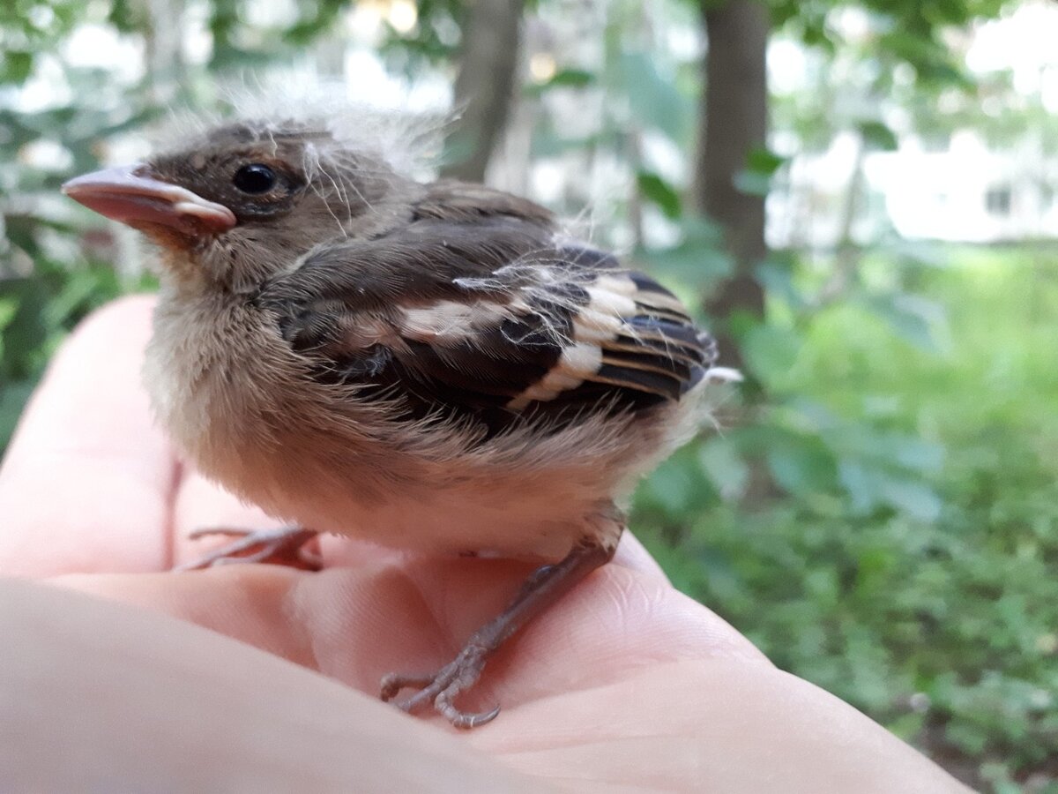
Which sits further from the lens, the bird at (x=401, y=360) or the surface at (x=1041, y=653)?
Answer: The surface at (x=1041, y=653).
Tell me if the surface at (x=413, y=364) is beyond 0.24 m from the camera.
Answer: No.
What's the depth to the surface at (x=241, y=438)? No need to be exact.
Answer: 0.12 m.
